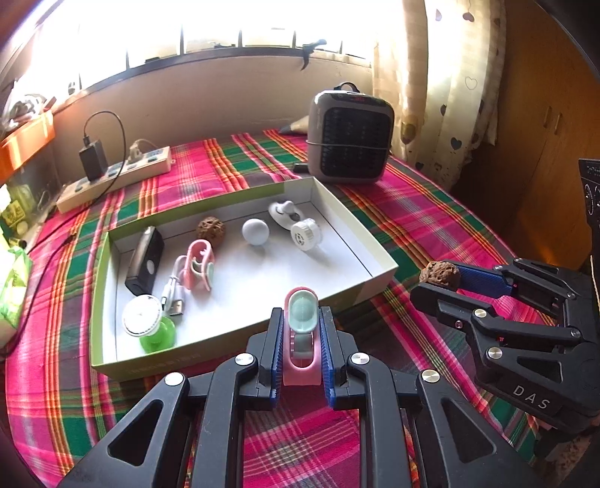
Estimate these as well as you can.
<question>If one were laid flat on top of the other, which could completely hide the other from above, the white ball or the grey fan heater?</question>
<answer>the grey fan heater</answer>
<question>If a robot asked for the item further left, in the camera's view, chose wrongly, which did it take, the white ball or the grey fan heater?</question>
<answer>the grey fan heater</answer>
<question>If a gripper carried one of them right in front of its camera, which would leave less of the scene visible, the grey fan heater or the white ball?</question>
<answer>the grey fan heater</answer>
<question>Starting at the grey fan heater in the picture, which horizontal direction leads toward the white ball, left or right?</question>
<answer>left</answer>
